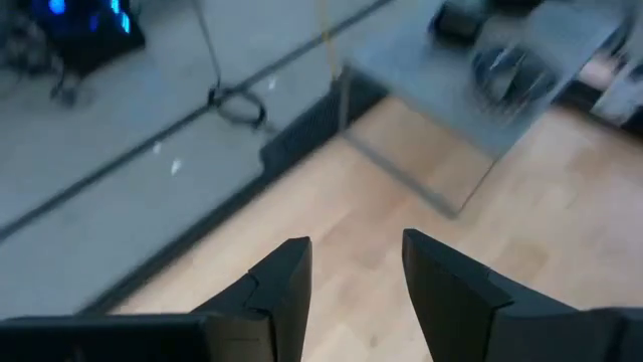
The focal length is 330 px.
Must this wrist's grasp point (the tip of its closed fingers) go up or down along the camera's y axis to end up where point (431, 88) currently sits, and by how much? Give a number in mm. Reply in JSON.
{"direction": "up", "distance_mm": 131}

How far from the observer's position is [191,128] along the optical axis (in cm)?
170.3

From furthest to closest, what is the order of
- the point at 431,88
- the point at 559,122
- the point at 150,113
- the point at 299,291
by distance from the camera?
the point at 150,113 → the point at 559,122 → the point at 431,88 → the point at 299,291

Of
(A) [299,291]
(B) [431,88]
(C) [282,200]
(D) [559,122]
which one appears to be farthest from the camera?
(D) [559,122]

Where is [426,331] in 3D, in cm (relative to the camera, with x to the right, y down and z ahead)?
(2.8, 4.0, 8.7)

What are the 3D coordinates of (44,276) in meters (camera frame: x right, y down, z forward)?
(-1.111, 0.364, 1.278)

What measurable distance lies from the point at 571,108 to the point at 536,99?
284mm

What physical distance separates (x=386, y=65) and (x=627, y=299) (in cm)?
41.1

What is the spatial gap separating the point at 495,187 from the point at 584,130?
0.214 metres

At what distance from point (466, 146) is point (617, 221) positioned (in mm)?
226

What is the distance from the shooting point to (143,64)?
200.9cm

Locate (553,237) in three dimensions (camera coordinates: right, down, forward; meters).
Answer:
(0.312, 0.073, 0.439)

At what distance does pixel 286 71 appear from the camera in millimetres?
1941

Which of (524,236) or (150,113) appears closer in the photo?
(524,236)

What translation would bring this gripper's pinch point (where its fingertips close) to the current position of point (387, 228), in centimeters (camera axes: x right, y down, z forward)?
(7.7, 4.3, 34.2)

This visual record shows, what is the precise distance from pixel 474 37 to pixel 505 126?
136mm

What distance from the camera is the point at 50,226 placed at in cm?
140.1

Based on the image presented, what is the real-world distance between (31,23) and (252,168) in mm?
1439

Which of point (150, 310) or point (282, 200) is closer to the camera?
point (150, 310)

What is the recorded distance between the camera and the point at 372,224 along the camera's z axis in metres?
0.456

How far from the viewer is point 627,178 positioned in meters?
0.490

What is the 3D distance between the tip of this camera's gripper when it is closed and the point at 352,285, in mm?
320

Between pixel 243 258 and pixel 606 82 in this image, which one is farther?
pixel 606 82

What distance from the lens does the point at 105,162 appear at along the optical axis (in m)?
1.588

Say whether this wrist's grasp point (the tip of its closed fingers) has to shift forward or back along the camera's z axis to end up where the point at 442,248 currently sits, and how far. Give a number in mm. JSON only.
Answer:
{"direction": "back", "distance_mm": 22}

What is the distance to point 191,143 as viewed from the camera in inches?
64.78

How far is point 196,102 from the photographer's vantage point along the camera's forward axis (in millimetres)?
1811
